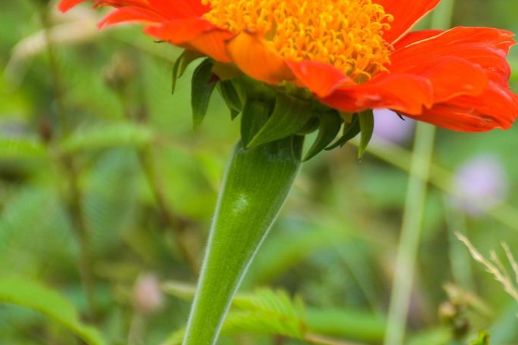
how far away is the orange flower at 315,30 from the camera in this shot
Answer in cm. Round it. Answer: 24
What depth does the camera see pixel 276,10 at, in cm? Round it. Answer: 24
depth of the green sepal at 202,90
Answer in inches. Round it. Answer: 9
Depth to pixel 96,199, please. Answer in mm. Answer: 342
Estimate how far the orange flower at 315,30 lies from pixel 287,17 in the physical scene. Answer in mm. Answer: 5
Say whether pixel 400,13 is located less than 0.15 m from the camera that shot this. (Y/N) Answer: N
